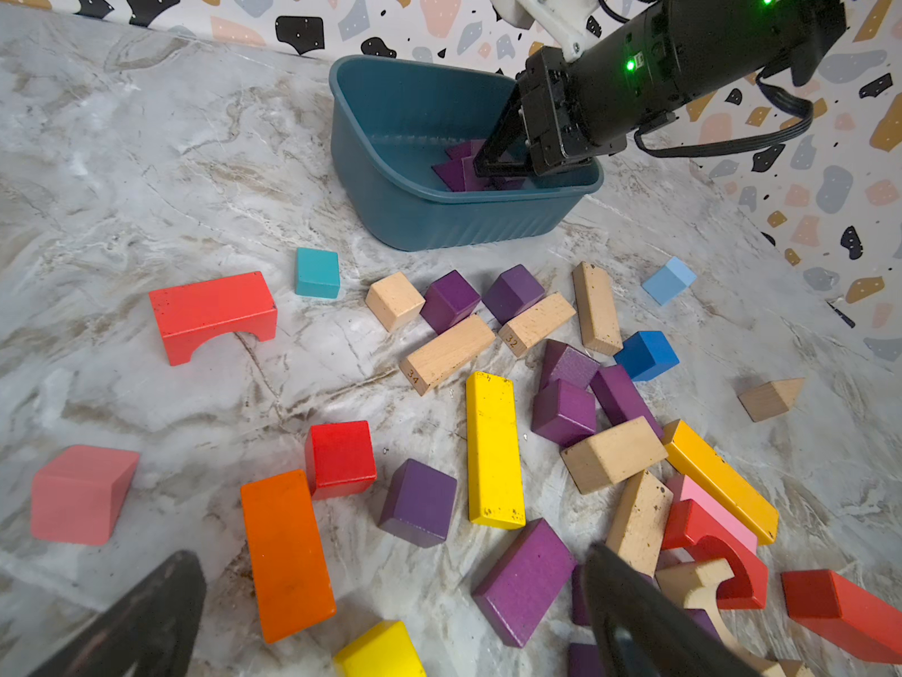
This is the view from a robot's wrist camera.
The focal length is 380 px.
Give the lateral move that would center the gripper on the teal storage bin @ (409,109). I need it in metres. 0.014m right
Which would be closer to the fingertips, the bright blue wooden cube @ (645,356) or the purple bar @ (514,596)? the purple bar
With depth held fixed, what translation aligns the gripper with the orange block @ (296,600), in metres? 0.040m left, 0.066m down
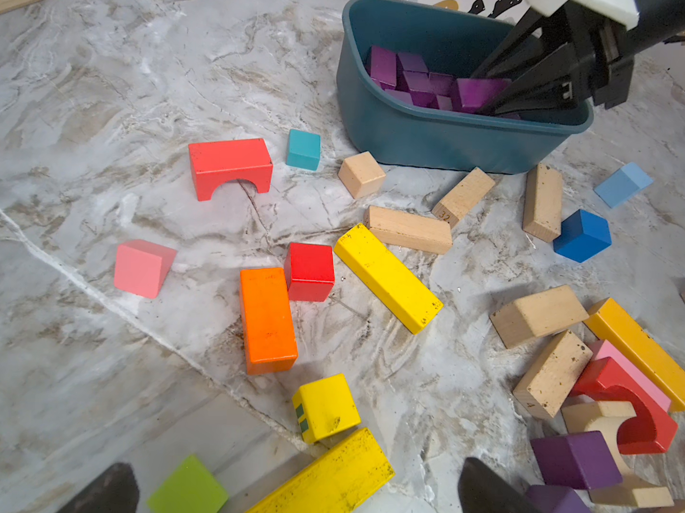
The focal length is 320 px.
Give the lateral move that would center the gripper on the yellow wooden bar @ (611,324). I need it in metres. 0.260m right
Which would be closer to the fingertips, the green block @ (190,497) or the purple cube @ (557,501)? the green block
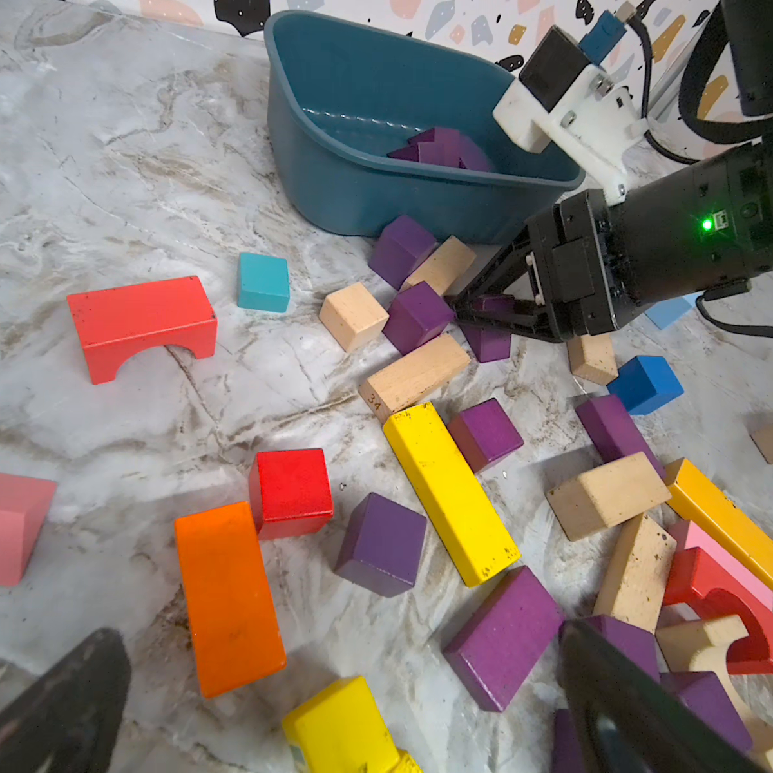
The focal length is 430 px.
Give the lateral move that would center the gripper on the orange block @ (233,623). I need it in metres. 0.040m left
Which would be closer to the fingertips, the yellow bar @ (461,511) or the teal storage bin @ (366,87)? the yellow bar
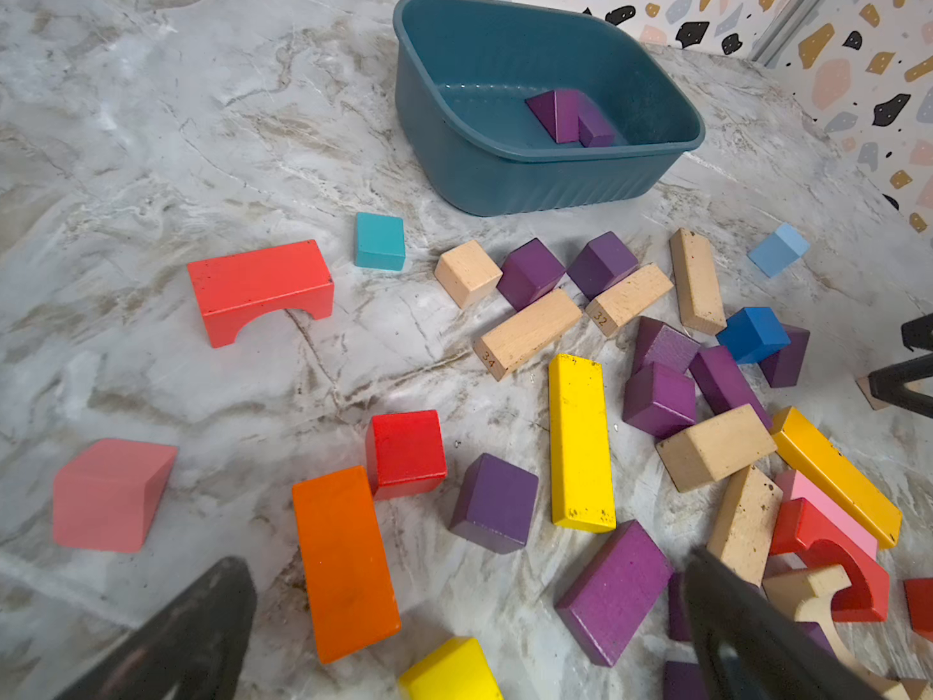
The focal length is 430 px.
Give the lateral move that would center the gripper on the orange block @ (354,608). I need it in metres. 0.041m left
Which would be closer to the fingertips, the bright blue wooden cube @ (380,230) or the teal storage bin @ (485,54)? the bright blue wooden cube
